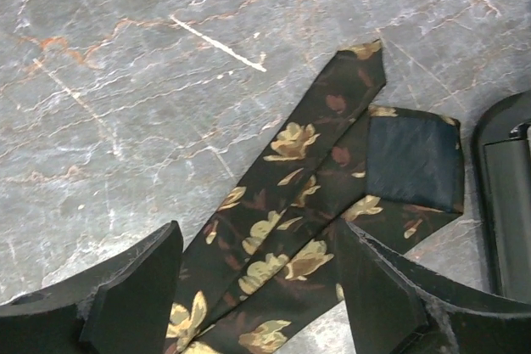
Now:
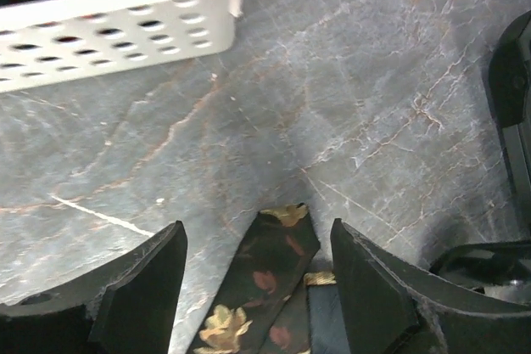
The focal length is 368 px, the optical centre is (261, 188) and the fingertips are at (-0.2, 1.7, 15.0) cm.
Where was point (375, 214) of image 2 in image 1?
[433, 75]
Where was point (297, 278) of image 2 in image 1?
[363, 106]
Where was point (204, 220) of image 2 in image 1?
[289, 55]
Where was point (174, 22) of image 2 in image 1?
out of view
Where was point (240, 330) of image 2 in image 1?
[308, 141]
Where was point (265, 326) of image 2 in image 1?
[330, 141]
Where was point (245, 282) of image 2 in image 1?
[318, 103]
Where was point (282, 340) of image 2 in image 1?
[343, 160]
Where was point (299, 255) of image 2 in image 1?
[368, 87]
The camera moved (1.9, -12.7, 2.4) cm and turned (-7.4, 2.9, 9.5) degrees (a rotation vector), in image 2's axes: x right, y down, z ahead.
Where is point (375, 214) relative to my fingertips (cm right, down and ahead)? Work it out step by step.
Same point in image 1: (433, 75)
Lens distortion: small
With the camera's turn undone = (433, 75) rotated by (7.4, -2.9, -9.5) degrees = (394, -3)
Disparity in y = -3 - 214 = -217 px
Pixels from centre = -3 - 188 = -191 px
Depth = (focal length * move down - pixels from centre * move ahead) / disparity = (368 * (-12.7) - (-191) * 2.4) / (-217) = (-4673.6 - (-458.4)) / (-217) = -4215.2 / (-217) = 19.4 cm
Right of the camera = (x - centre x) * depth / focal length = (375 - 261) * 19.4 / 368 = 6.0 cm
Down from the camera = (y - centre y) * depth / focal length = (214 - 188) * 19.4 / 368 = 1.4 cm
From the fingertips = (right, down, depth) - fingertips = (6.0, 1.4, 19.4) - (-0.2, 1.7, 15.0) = (6.2, -0.3, 4.4) cm
If I closed now, would that point be between the fingertips? no
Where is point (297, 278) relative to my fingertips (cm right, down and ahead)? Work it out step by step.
Same point in image 1: (363, 106)
Lens distortion: small
With the camera's turn undone = (363, 106) rotated by (7.4, -2.9, -9.5) degrees = (328, 41)
Disparity in y = 41 - 278 = -237 px
Pixels from centre = 41 - 188 = -147 px
Depth = (focal length * move down - pixels from centre * move ahead) / disparity = (368 * (-12.7) - (-147) * 2.4) / (-237) = (-4673.6 - (-352.8)) / (-237) = -4320.8 / (-237) = 18.2 cm
Right of the camera = (x - centre x) * depth / focal length = (297 - 261) * 18.2 / 368 = 1.8 cm
Down from the camera = (y - centre y) * depth / focal length = (278 - 188) * 18.2 / 368 = 4.5 cm
From the fingertips = (right, down, depth) - fingertips = (1.8, 4.5, 18.2) - (-0.2, 1.7, 15.0) = (2.0, 2.8, 3.2) cm
If I closed now, would that point be between the fingertips? no
